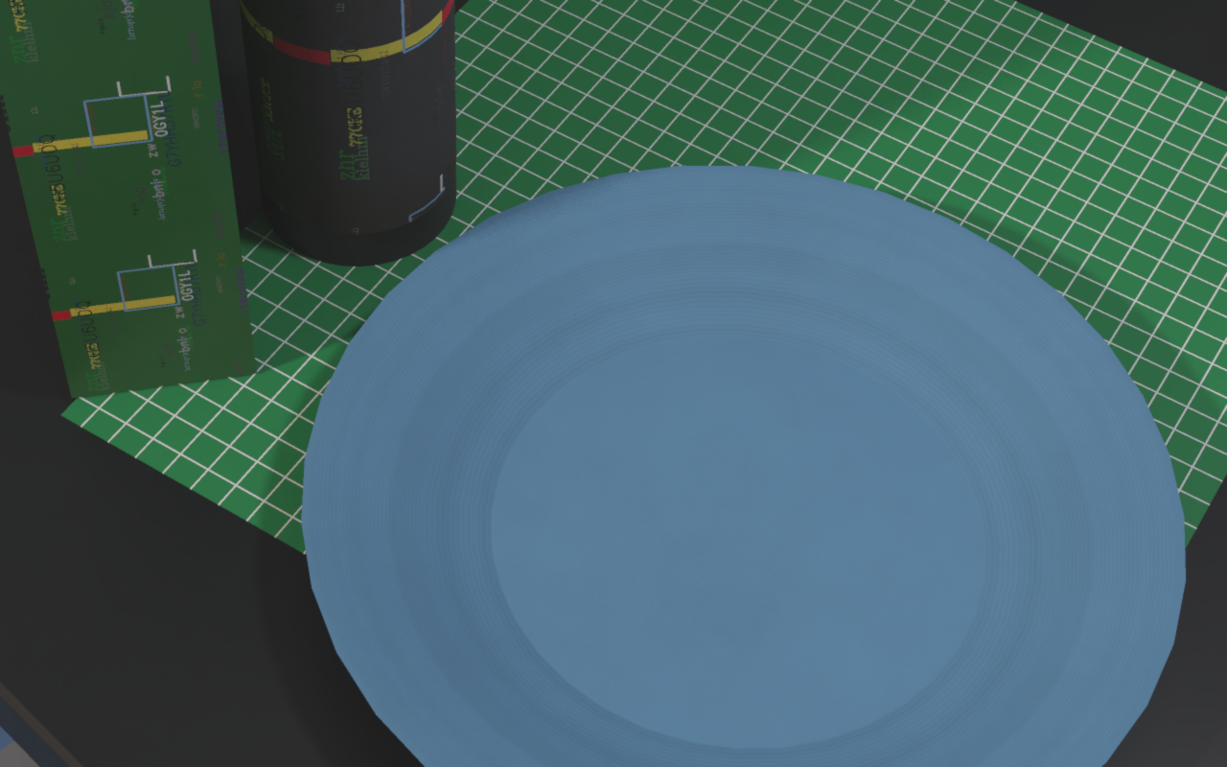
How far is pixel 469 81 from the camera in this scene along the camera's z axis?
73.3 cm

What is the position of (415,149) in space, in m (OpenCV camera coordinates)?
(-0.058, -0.068, 0.651)

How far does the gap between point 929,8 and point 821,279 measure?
0.466ft

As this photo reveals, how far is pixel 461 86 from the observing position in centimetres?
73.1

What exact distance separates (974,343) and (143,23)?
10.25 inches

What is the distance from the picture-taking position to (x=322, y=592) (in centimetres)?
58.2

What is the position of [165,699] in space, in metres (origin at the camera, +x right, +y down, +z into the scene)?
(-0.118, 0.083, 0.588)

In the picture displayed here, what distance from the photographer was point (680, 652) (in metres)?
0.599

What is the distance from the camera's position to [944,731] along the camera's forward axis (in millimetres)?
583

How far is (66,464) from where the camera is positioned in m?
0.632

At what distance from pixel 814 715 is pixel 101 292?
22.5cm

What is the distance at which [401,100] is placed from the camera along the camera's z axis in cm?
63.2

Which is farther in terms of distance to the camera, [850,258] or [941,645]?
[850,258]

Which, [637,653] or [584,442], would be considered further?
[584,442]

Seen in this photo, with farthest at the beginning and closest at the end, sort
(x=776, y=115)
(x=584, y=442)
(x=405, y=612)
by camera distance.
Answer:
(x=776, y=115)
(x=584, y=442)
(x=405, y=612)

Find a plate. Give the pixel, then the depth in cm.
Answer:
(740, 491), 63.2 cm

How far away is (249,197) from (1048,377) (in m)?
0.251

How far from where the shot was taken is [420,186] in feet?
2.183
